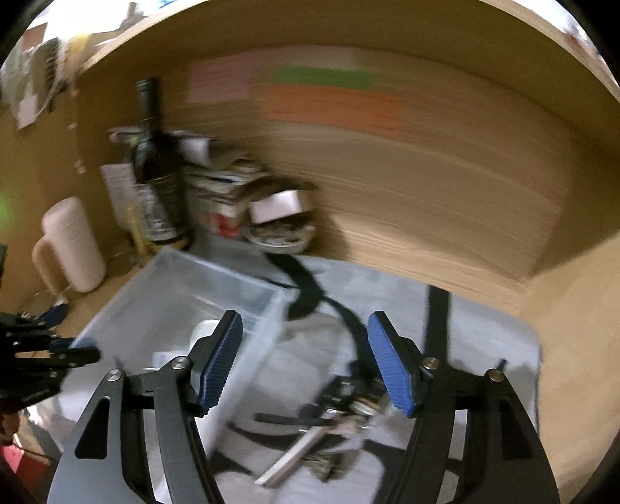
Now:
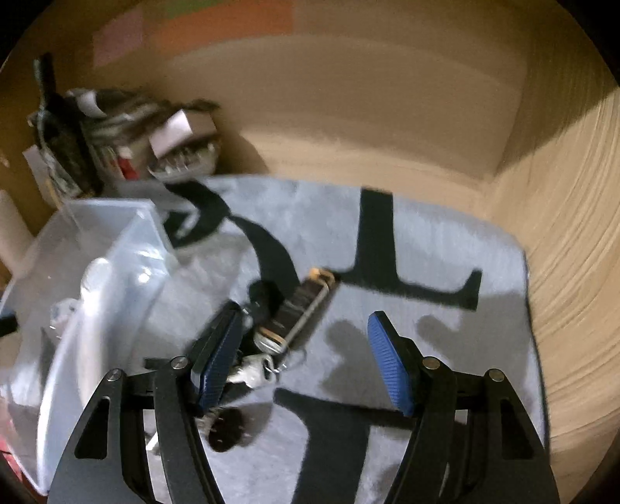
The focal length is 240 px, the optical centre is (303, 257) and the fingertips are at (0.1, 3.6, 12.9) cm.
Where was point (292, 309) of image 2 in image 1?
[380, 384]
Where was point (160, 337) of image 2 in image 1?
[270, 398]
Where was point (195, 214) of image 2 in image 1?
[294, 289]
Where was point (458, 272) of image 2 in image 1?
[490, 361]
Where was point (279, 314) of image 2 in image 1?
[373, 388]
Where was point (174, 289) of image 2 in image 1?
[283, 359]
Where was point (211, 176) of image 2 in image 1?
[306, 254]
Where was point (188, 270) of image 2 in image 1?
[294, 343]
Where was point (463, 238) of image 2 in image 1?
[498, 333]
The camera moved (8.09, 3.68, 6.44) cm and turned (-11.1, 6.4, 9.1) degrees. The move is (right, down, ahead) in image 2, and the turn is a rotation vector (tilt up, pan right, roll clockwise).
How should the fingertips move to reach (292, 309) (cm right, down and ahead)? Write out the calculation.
Match in image 1: (380, 384)
Lens distortion: too large to triangulate
Depth by eye ~ 17.8 cm
Right of the camera = (x - centre x) * depth / focal length = (292 - 303) * 17.8 / 240 = -0.8 cm
Down from the camera = (y - centre y) * depth / focal length = (309 - 257) * 17.8 / 240 = 3.9 cm
Offset = (right, down, depth) - fingertips = (-0.8, 3.9, 17.8) - (0.1, 3.6, 12.9) = (-0.9, 0.3, 4.9) cm
Is that point where the fingertips would close? no
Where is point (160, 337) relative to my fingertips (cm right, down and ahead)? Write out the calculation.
Match in image 1: (270, 398)
Lens distortion: too large to triangulate
Depth by eye ~ 16.6 cm
Right of the camera ~ -12.0 cm
Down from the camera ~ 6.7 cm
Offset = (right, down, depth) - fingertips = (-12.0, 6.7, 16.6) - (0.1, 3.6, 12.9) = (-12.1, 3.1, 3.7) cm
Is that point where the fingertips would close? no
